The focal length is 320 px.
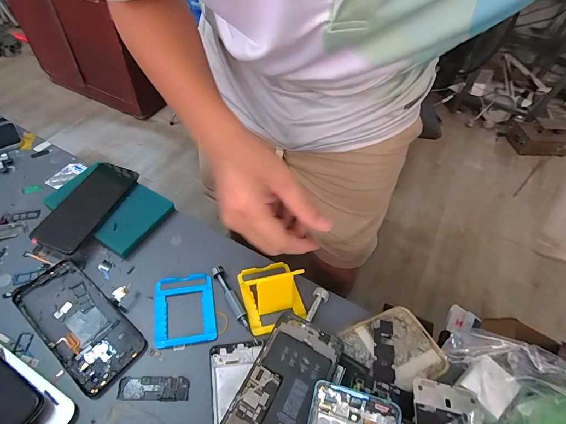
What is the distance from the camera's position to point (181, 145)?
157.6 centimetres

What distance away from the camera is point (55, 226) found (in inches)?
15.72

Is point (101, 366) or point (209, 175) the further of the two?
point (209, 175)

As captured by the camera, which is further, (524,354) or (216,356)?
(216,356)

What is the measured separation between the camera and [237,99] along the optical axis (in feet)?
1.610

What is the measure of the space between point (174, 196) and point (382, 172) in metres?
1.039

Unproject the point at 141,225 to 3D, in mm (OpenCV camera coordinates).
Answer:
(-201, 19, 430)

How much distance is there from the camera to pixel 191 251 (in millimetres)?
433

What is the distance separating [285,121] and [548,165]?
6.292ft

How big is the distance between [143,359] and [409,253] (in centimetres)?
117.8

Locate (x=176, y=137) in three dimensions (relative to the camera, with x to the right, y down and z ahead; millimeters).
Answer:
(-572, -399, 1640)

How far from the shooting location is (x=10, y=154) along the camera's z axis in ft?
1.617

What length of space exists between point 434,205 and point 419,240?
0.844 ft

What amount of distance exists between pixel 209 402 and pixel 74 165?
0.431m

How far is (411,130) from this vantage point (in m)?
0.529

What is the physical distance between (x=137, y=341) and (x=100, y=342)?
0.040 metres

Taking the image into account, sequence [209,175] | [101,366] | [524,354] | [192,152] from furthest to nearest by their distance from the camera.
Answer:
[192,152] > [209,175] > [101,366] > [524,354]

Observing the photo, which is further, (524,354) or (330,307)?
(330,307)

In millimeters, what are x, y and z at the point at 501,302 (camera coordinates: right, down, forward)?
(801, 337, 1286)

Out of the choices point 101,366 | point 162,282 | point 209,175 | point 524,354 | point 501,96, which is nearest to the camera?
point 524,354

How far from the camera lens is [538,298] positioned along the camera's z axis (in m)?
1.342

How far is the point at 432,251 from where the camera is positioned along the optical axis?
4.472ft

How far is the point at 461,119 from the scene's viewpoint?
6.761 feet
